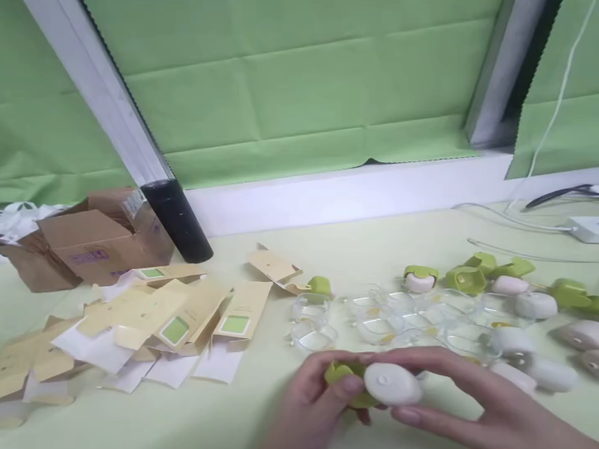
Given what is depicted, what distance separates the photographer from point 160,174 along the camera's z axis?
593 mm

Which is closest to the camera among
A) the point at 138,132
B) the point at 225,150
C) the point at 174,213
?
the point at 174,213

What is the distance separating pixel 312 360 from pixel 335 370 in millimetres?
27

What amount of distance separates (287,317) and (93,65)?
25.97 inches

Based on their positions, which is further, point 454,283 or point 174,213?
point 174,213

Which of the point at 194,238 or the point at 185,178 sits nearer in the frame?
the point at 194,238

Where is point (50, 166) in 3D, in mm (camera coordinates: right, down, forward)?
(-616, -190, 605)

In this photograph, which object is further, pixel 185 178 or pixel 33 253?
pixel 185 178

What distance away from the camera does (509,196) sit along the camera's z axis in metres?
0.682

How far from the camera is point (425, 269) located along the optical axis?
0.401 m

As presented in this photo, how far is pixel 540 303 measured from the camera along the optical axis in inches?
13.22

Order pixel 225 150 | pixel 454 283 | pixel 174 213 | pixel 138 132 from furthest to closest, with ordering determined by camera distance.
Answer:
pixel 225 150
pixel 138 132
pixel 174 213
pixel 454 283

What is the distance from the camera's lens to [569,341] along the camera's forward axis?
0.308 m

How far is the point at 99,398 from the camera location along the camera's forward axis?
0.861 feet

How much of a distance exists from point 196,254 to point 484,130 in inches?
27.99

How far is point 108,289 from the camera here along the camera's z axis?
0.379 meters

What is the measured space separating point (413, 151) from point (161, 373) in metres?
0.719

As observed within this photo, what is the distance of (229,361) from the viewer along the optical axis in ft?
1.005

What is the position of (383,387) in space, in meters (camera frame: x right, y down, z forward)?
(0.057, 0.149, 0.180)

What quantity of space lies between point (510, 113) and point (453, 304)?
0.550m

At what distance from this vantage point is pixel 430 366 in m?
0.190

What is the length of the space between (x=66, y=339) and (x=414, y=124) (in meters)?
0.807

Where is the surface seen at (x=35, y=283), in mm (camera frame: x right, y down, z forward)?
(-536, 157, 469)
